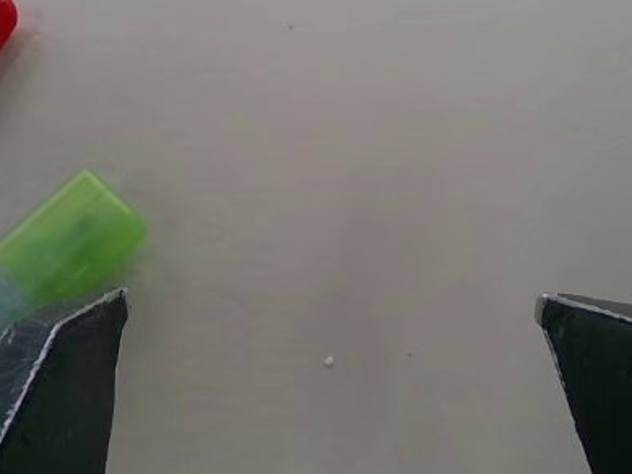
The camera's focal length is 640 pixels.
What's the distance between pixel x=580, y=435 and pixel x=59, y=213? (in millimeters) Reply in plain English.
A string stretched from pixel x=580, y=435 to pixel x=59, y=213 would measure 134 millimeters.
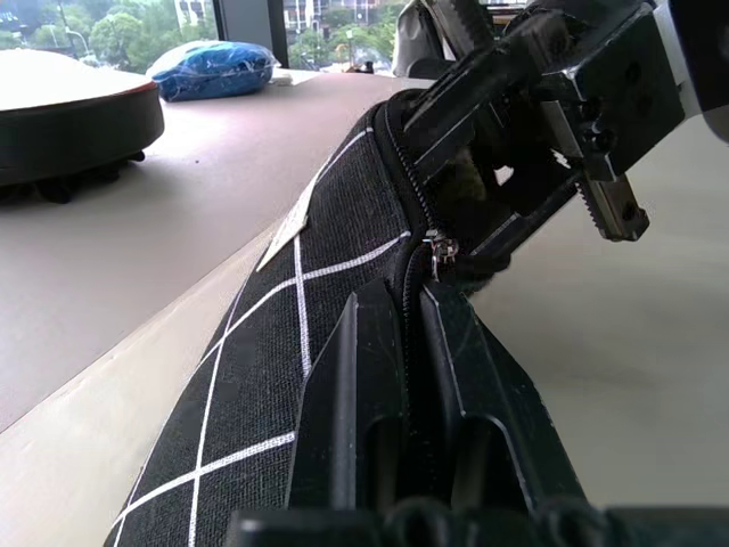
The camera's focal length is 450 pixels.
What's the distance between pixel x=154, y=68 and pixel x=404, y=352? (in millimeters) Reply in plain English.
A string stretched from pixel x=154, y=68 to pixel x=404, y=352 would measure 655 millimeters.
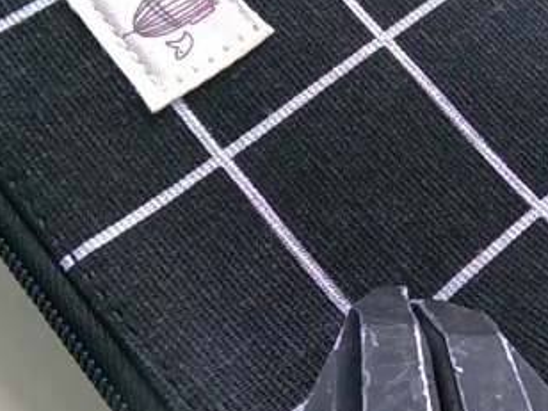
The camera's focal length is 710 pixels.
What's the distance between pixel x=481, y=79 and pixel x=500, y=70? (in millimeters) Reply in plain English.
A string stretched from pixel x=481, y=79 to pixel x=500, y=70 would measure 4 millimeters.
